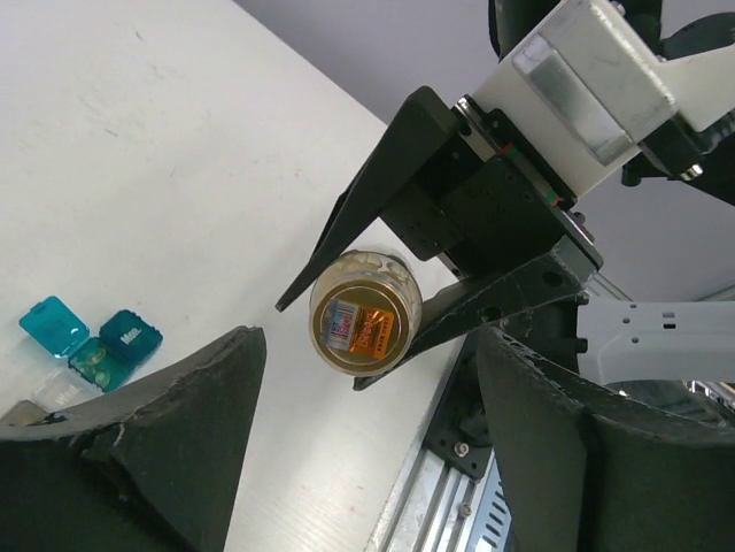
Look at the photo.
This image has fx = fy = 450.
> Distance between the teal boxes @ [130, 336] and the spot at pixel [66, 328] please
In centimetres, please. A rough figure will do. Return JSON.
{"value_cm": 4}
> Distance between the spot at pixel [270, 439] and the spot at pixel [327, 78] please
In centimetres, please. A rough figure will do. Return JSON.
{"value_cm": 48}
> Distance between the spot at pixel [597, 464] and the spot at pixel [268, 181] please
In centimetres, please. A rough figure will do. Return JSON.
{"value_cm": 47}
